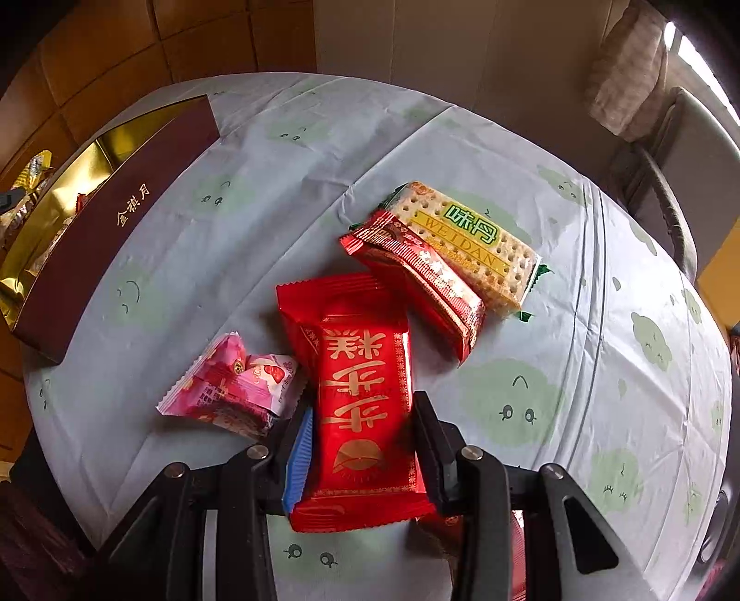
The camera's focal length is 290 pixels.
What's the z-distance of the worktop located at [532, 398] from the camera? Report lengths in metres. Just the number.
0.127
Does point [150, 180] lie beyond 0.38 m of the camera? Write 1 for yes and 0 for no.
0
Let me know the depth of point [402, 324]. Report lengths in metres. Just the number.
0.120
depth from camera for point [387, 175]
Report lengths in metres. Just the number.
0.185
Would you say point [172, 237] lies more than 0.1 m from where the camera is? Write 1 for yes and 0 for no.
1
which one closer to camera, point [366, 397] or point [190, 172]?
point [366, 397]
